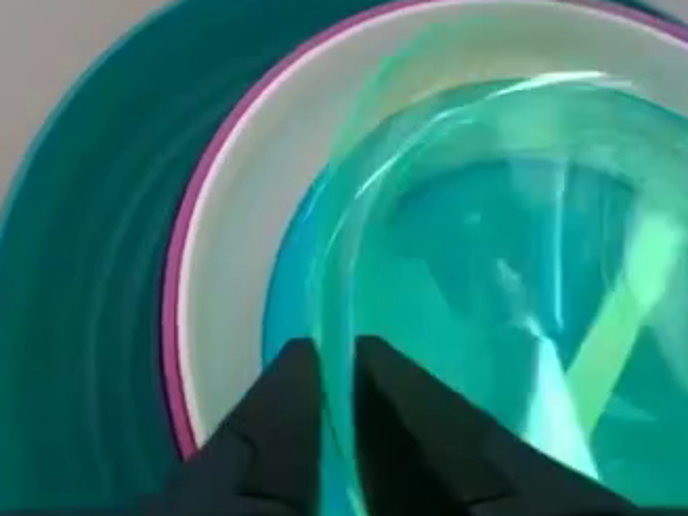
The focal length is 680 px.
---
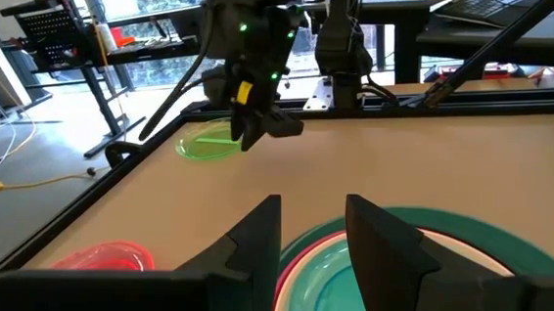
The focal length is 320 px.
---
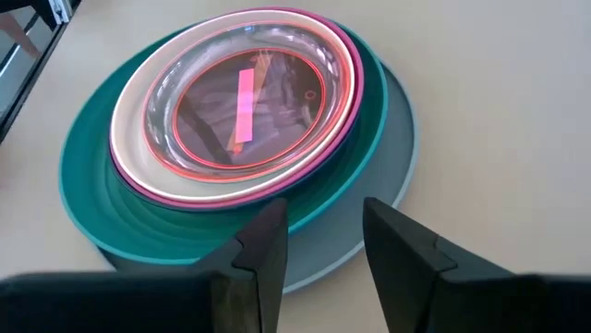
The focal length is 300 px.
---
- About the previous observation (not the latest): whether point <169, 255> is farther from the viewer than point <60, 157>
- No
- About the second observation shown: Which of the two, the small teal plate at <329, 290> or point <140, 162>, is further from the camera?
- Point <140, 162>
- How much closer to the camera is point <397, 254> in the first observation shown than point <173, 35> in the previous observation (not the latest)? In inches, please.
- 81.6 inches
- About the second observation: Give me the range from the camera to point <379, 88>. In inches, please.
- Approx. 23.7 inches
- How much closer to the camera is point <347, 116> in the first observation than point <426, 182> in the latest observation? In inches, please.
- 1.1 inches
